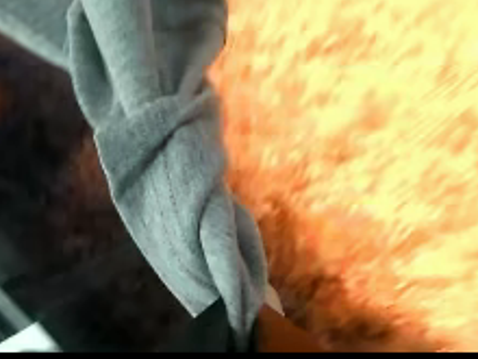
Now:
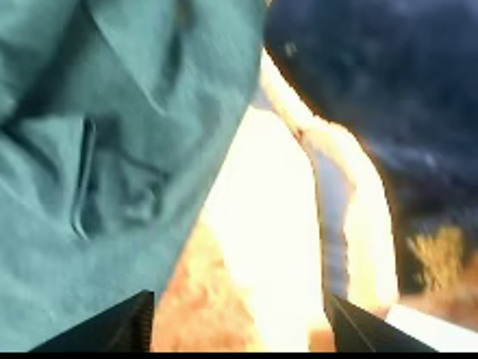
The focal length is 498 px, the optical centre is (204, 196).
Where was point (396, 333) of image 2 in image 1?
on the gripper
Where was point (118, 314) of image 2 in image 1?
on the gripper
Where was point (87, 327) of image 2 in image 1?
on the gripper
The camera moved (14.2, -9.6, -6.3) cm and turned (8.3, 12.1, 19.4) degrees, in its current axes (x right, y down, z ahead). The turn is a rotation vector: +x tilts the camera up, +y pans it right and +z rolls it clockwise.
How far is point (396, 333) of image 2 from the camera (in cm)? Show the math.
Same point in image 1: it moves with the camera, so can't triangulate
Estimated depth ≈ 14.4 cm
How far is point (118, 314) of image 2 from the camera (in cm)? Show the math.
Same point in image 1: it moves with the camera, so can't triangulate
Estimated depth ≈ 15.6 cm
